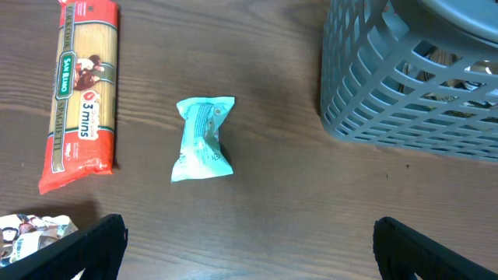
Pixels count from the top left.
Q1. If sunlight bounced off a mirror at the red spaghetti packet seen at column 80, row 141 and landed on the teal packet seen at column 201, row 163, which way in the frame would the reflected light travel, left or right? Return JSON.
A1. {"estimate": "right"}

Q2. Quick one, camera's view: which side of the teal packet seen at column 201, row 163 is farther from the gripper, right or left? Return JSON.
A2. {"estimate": "left"}

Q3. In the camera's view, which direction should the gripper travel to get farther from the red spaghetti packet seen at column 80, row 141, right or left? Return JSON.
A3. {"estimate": "right"}

